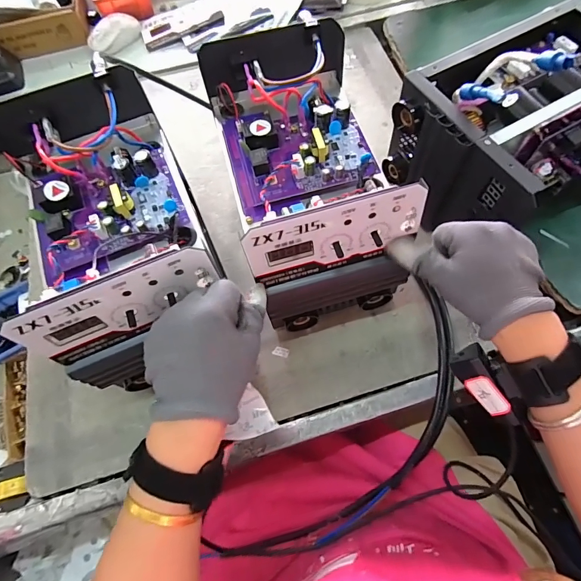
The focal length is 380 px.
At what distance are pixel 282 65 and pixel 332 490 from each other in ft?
1.620

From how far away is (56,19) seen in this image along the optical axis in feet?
2.127

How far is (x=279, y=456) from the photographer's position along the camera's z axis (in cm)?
51.5

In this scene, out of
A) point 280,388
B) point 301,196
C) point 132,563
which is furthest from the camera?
point 280,388

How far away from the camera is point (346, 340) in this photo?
17.29 inches

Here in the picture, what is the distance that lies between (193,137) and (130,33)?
0.251 metres

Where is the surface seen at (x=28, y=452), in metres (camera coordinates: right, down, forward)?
(-0.276, 0.170, 0.414)

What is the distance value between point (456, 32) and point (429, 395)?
697mm

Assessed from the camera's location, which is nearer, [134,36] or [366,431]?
[366,431]

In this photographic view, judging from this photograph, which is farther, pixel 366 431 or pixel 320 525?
pixel 366 431

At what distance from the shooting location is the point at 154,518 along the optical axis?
0.873ft

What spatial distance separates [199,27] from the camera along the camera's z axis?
2.178 ft

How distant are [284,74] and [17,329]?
33.7 cm

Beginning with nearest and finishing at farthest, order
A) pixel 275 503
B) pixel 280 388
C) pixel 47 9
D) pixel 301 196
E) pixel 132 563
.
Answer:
pixel 132 563
pixel 301 196
pixel 280 388
pixel 275 503
pixel 47 9

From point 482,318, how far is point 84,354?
1.069 feet

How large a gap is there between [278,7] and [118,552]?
783 millimetres

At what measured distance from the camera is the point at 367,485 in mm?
468

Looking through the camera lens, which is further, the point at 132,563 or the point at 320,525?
the point at 320,525

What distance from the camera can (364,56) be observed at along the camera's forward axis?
63.7cm

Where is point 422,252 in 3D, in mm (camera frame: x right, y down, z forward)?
(114, -33, 322)

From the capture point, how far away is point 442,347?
413mm

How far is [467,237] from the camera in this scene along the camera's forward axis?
0.961 ft

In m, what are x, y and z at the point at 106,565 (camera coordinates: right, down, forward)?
(-0.125, 0.187, 0.267)
